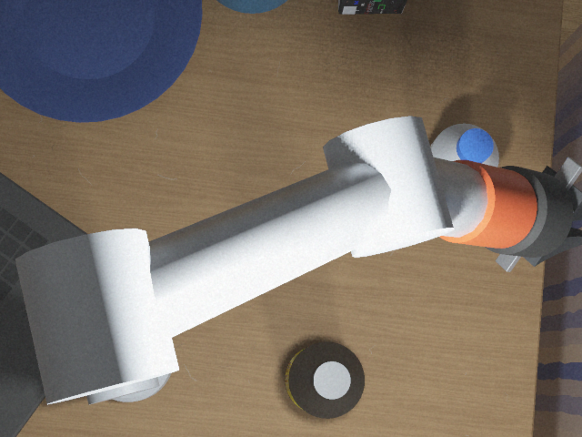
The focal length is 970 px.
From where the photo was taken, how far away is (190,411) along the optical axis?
3.076ft

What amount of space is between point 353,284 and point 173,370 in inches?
21.33

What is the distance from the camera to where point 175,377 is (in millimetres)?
942

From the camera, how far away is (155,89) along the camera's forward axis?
0.968 metres

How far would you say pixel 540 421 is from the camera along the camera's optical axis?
47.95 inches

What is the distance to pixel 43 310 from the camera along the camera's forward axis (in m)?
0.421

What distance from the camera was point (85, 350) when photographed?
1.356 feet

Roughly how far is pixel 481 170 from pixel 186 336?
1.428ft

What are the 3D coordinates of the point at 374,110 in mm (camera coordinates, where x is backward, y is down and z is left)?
(-993, -111, -86)

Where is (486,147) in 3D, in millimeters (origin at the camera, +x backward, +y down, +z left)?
(-838, -61, -170)

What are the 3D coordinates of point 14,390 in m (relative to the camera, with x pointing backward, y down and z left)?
(-0.923, 0.164, 0.264)

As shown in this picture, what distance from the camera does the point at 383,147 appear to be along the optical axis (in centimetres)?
53.6

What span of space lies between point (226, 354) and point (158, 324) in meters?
0.522

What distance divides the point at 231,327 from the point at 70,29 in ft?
1.135

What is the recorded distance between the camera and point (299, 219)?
1.619 feet

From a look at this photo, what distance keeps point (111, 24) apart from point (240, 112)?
16.1cm

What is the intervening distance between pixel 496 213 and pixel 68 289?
0.290 meters

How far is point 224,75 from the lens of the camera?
3.257ft
